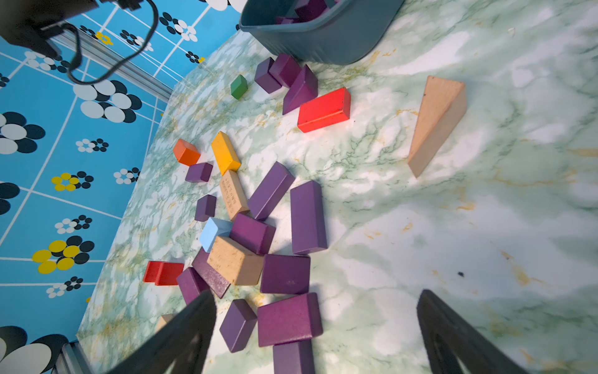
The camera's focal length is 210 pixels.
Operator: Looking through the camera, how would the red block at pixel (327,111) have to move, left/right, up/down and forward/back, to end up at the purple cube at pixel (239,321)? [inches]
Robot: 3.2 to the left; 7.4 down; 1.0 back
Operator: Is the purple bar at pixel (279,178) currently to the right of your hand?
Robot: nope
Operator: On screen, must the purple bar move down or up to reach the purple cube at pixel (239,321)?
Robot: down
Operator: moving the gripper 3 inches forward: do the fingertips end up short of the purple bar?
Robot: yep
